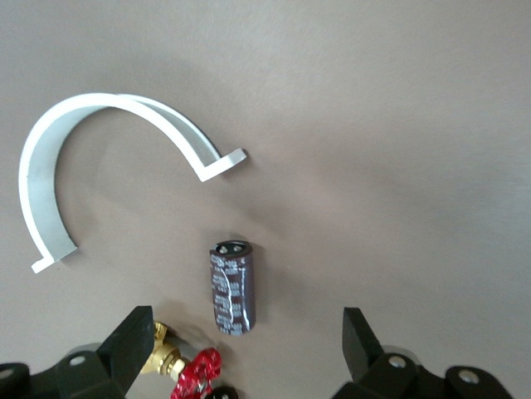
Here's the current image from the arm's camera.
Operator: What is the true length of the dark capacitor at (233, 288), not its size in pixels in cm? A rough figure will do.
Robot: 7 centimeters
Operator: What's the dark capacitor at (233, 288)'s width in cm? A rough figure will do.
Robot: 3 centimeters
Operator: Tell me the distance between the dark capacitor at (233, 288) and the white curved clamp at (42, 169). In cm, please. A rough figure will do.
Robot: 17 centimeters
